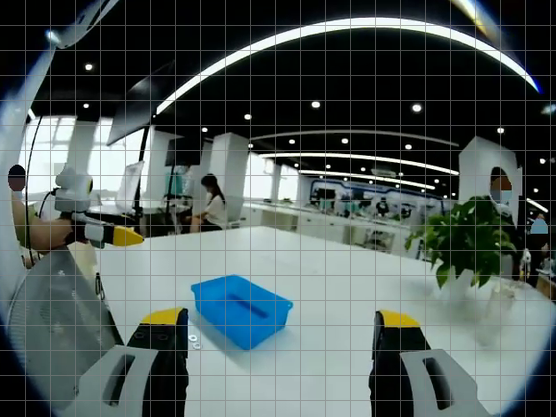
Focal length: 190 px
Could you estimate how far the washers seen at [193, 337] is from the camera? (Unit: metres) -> 0.23 meters
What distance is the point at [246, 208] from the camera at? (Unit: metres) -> 3.61 meters
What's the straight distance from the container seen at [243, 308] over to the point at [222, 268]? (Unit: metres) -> 0.22 meters
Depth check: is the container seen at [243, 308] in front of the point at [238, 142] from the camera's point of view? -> yes
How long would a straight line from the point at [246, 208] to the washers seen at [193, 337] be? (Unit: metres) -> 3.42 meters
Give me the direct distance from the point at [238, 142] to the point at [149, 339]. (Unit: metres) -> 4.69 meters
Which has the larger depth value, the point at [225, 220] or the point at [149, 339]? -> the point at [225, 220]
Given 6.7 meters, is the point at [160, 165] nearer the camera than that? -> yes
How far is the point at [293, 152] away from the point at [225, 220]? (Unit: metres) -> 3.48 meters
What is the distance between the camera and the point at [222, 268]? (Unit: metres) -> 0.55 meters
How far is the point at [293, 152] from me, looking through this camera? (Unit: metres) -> 5.16 meters
